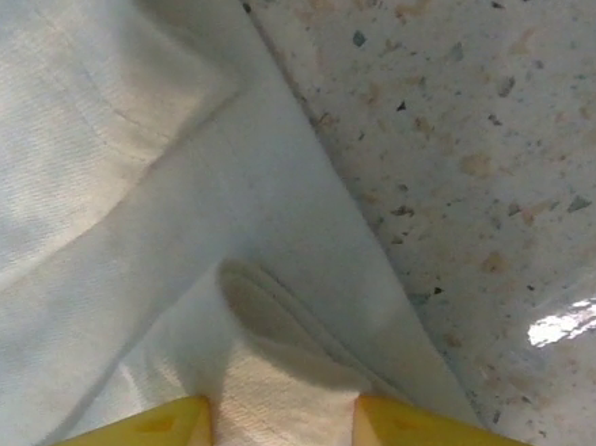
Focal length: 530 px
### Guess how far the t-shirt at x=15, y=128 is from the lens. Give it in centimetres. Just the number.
8.9

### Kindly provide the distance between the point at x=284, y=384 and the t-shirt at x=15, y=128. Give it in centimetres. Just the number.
6.3

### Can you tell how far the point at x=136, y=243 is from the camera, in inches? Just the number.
3.9

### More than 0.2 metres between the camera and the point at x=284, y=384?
no

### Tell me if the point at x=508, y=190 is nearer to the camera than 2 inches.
no

